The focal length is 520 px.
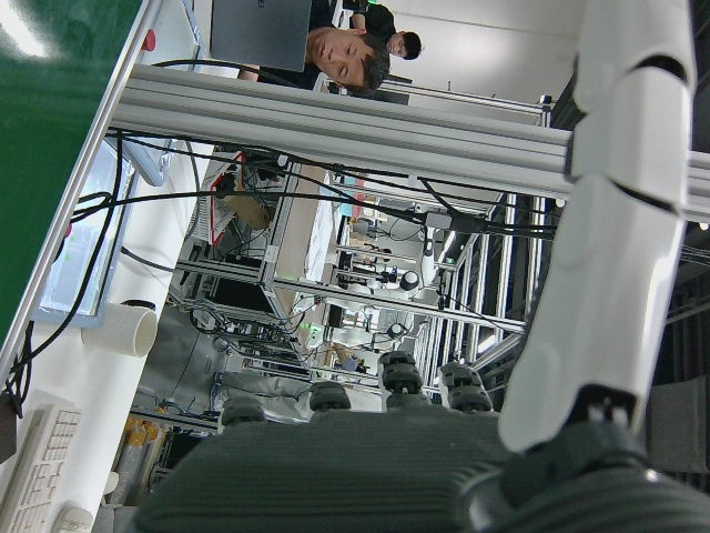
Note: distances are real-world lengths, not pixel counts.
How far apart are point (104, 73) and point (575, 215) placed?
13.51 inches

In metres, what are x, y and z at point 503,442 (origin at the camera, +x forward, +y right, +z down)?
(0.086, 0.025, 0.029)

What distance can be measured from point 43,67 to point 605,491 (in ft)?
1.053

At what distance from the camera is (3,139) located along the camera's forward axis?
0.837ft

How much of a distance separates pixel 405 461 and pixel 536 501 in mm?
25

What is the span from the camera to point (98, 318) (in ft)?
2.717

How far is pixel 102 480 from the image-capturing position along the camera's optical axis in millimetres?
1007

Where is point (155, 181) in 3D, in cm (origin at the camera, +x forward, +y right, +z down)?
(81.7, -31.8, -14.1)

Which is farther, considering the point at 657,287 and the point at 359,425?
the point at 359,425

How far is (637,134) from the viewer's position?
2.99 inches

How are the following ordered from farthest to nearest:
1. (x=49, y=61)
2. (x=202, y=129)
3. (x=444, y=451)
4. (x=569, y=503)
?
1. (x=202, y=129)
2. (x=49, y=61)
3. (x=444, y=451)
4. (x=569, y=503)

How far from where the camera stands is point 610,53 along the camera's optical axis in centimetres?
8.3

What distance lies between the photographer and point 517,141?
48.6 centimetres

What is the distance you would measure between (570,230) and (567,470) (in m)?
0.035

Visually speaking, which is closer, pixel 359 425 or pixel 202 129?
pixel 359 425

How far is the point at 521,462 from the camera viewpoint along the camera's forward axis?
7.6 cm

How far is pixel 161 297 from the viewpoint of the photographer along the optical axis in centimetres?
111.9

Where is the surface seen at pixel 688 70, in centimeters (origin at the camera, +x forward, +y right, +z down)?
(8.1, 5.2, -3.1)

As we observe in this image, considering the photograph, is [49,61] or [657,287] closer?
[657,287]

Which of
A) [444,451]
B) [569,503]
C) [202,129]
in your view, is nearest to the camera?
[569,503]

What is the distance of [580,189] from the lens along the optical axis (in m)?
0.080

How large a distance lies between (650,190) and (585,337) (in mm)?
23
